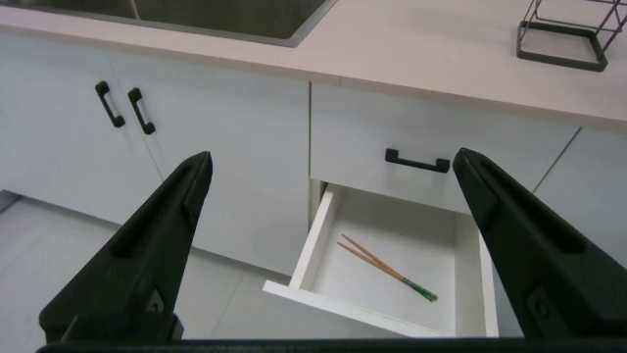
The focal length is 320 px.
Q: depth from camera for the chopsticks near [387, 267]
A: ~27.6 inches.
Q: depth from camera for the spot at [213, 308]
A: ~38.1 inches.
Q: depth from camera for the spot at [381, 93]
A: ~18.0 inches.
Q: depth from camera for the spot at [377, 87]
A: ~17.8 inches.
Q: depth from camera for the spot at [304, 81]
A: ~19.4 inches.
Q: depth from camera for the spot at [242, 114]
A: ~22.6 inches.
